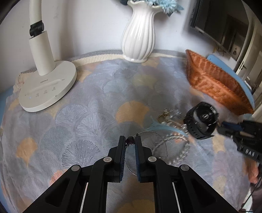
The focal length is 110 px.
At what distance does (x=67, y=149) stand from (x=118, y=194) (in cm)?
8.7

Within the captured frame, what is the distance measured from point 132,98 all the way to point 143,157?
0.121 meters

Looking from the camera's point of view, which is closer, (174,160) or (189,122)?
(174,160)

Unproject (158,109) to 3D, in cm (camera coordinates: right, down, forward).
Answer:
(4.7, 0.6, 17.9)

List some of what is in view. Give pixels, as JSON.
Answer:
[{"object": "thin wire necklace", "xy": [146, 145]}]

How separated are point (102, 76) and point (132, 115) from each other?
0.380 ft

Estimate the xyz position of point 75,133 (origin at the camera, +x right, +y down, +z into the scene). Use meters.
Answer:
(-0.079, 0.037, 0.130)

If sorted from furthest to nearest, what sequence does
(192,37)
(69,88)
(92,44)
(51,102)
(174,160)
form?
(192,37)
(92,44)
(69,88)
(51,102)
(174,160)

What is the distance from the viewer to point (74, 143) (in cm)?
12.1

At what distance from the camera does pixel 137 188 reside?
9.7cm

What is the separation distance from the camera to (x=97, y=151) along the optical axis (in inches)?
4.73

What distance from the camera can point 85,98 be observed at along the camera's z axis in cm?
17.2

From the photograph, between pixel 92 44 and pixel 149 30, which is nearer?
pixel 149 30

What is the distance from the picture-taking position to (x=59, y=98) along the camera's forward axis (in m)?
0.157

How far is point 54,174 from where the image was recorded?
8.7cm

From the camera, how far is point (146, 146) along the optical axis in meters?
0.134

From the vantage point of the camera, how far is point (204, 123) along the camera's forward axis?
16.6 cm

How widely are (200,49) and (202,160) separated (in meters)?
0.622
